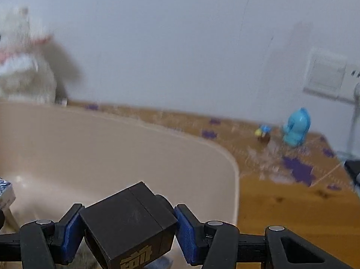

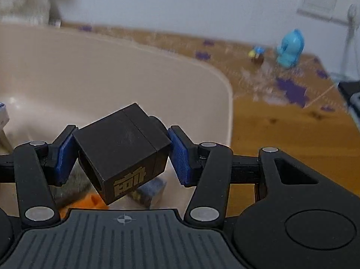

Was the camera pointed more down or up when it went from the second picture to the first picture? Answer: up
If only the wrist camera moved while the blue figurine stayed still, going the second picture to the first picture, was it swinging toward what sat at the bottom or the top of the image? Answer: the top
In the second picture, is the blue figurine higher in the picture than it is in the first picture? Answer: yes
